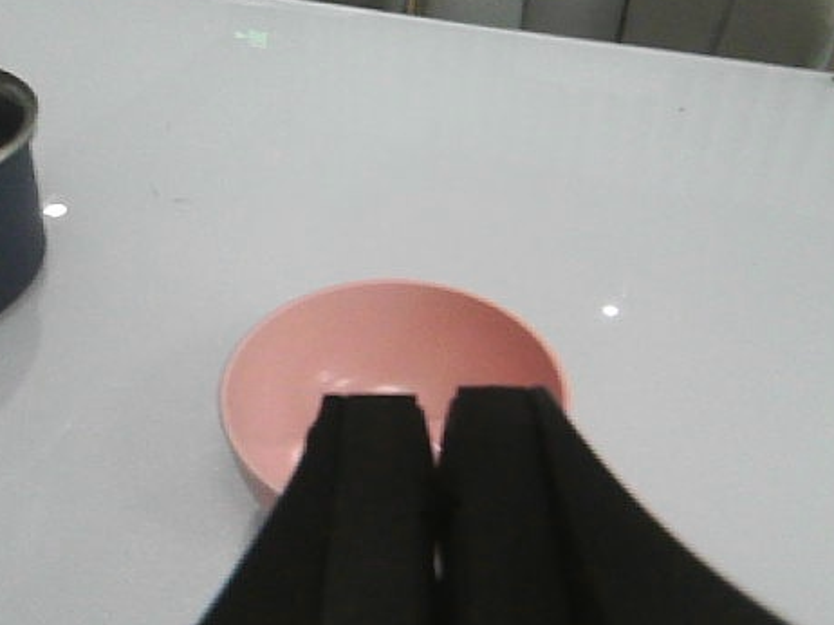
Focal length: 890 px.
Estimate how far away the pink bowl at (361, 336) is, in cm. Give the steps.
True size ≈ 13.2 cm
Edges: (224, 420), (518, 321)
Apparent size = √((518 − 224)² + (420 − 321)²) = 310 px
Depth = focal length × true size ÷ apparent size = 890 × 13.2 ÷ 310 = 37.9 cm
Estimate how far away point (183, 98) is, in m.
0.690
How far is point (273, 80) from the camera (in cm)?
73.0
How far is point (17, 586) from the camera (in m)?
0.328
